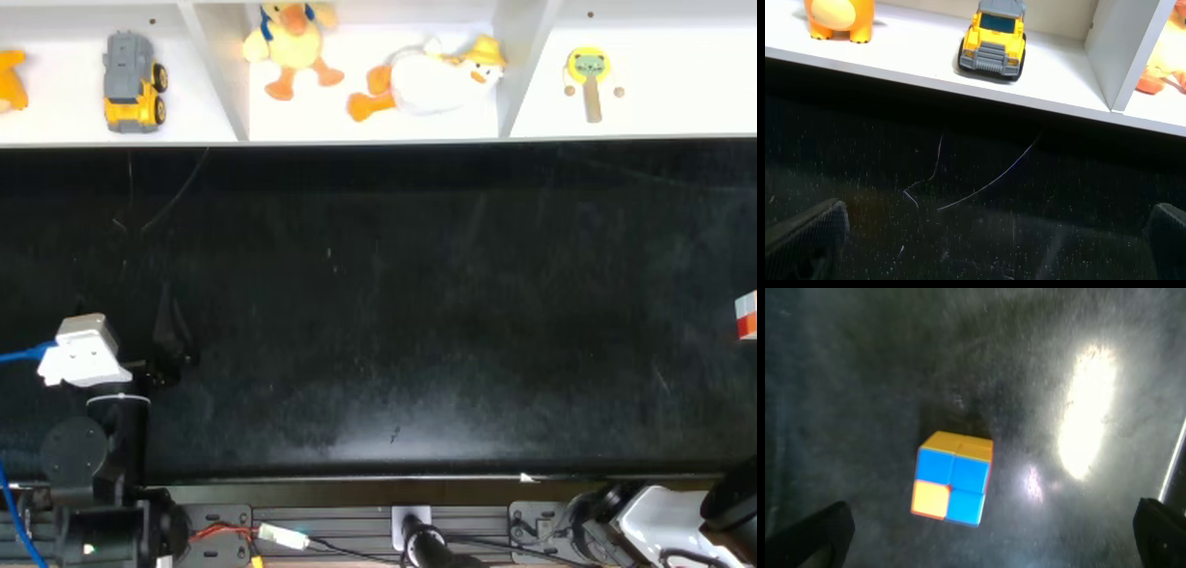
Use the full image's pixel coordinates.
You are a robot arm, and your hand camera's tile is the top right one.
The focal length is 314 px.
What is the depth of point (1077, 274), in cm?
25.2
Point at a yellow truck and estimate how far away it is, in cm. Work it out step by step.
Pixel: (993, 35)
Edge pixels: (969, 25), (1025, 39)
Size in the image = √((1025 − 969)² + (39 − 25)²) = 58 px
Physical size ≈ 5.3 cm
Depth = focal length × physical size ÷ size in the image = 314 × 5.3 ÷ 58 = 28.7 cm
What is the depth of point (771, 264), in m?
0.07
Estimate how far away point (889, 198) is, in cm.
28.8
